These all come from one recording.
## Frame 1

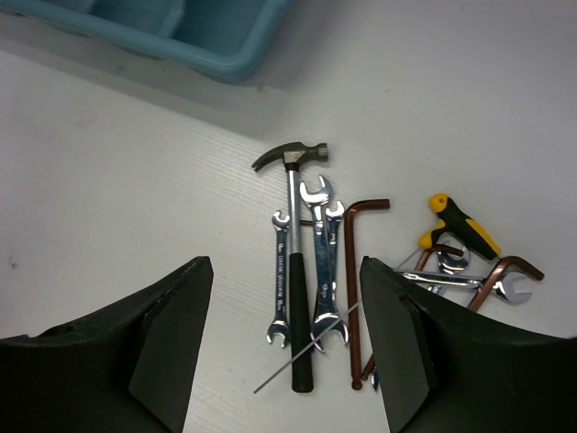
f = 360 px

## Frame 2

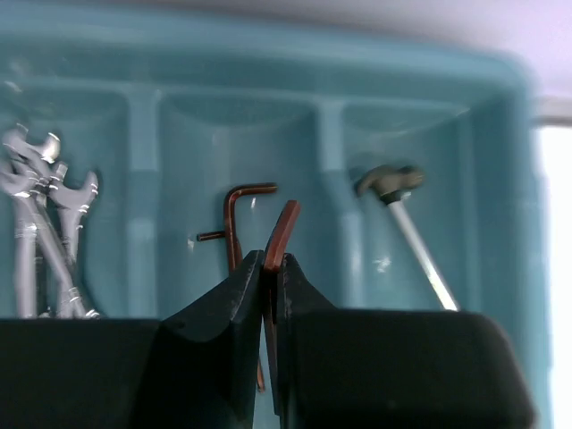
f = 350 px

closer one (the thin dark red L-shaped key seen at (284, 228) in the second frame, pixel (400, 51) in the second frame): The thin dark red L-shaped key seen at (284, 228) in the second frame
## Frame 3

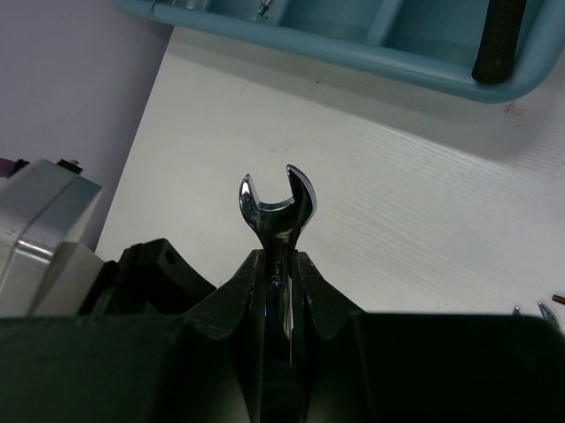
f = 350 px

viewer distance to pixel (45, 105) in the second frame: 0.21 m
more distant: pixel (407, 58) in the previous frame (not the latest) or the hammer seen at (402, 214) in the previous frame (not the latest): The hammer seen at (402, 214) in the previous frame (not the latest)
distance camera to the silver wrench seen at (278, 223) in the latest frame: 0.14 m
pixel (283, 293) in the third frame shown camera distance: 0.13 m
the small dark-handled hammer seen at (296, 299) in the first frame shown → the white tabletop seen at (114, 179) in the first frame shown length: 0.26 m
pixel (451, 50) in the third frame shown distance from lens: 0.30 m
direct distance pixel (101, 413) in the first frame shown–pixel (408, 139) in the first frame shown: 0.37 m
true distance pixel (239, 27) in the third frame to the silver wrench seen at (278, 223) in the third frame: 0.27 m
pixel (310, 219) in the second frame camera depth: 0.25 m
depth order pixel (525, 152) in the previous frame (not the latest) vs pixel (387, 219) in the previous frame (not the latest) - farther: Pixel (387, 219) in the previous frame (not the latest)
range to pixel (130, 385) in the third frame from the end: 0.07 m
